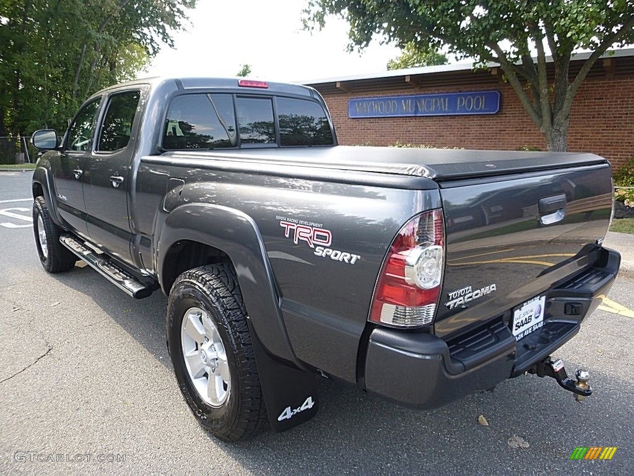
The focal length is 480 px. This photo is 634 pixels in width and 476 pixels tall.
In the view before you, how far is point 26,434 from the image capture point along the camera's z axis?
8.59 ft

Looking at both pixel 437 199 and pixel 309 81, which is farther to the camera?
pixel 309 81

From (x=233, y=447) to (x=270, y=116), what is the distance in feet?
8.47

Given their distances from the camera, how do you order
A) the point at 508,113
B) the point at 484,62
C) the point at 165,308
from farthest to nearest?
the point at 508,113, the point at 484,62, the point at 165,308

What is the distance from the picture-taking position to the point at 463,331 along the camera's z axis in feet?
6.50

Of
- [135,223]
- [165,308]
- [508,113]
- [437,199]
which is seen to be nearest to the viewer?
[437,199]

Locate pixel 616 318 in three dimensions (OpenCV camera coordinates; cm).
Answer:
(263, 71, 420)

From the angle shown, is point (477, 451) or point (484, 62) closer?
point (477, 451)

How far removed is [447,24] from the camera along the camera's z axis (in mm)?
9086

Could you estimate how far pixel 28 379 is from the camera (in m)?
3.21

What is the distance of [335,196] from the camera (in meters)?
1.91

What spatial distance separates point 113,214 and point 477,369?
9.37 ft

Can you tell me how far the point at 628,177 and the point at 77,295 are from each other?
10.5 metres

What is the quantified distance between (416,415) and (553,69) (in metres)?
11.5

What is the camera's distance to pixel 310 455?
2.42m

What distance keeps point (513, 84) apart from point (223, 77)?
8445 mm

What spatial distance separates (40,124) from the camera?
23609 millimetres

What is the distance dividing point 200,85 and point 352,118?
1314 centimetres

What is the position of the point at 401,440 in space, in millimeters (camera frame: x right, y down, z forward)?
(448, 1075, 2537)

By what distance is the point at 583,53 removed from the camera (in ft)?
34.1

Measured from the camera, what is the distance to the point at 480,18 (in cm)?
885

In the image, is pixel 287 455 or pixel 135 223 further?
pixel 135 223

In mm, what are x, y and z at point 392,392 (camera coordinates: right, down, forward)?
(285, 585, 1814)
